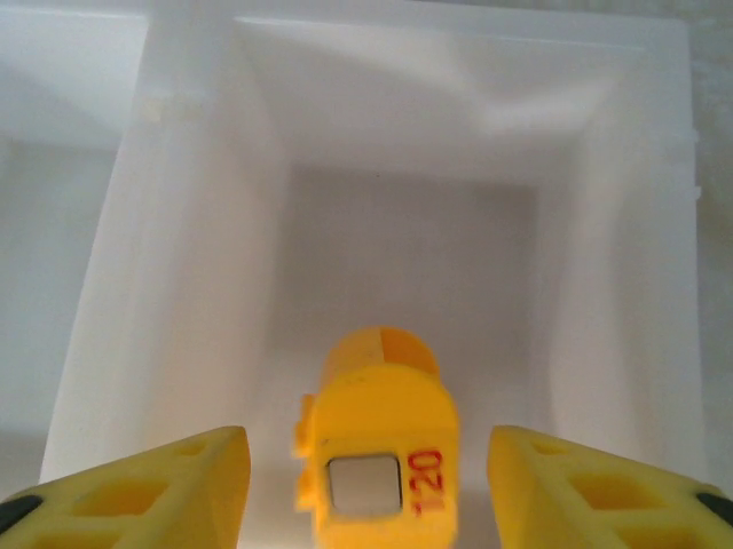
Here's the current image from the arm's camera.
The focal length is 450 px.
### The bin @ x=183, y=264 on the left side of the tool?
Yes.

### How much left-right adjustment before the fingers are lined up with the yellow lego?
0.3 cm right.

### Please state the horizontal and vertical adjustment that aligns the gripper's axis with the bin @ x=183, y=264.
4.1 cm left; 3.2 cm up.

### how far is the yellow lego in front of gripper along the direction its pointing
2.7 cm.

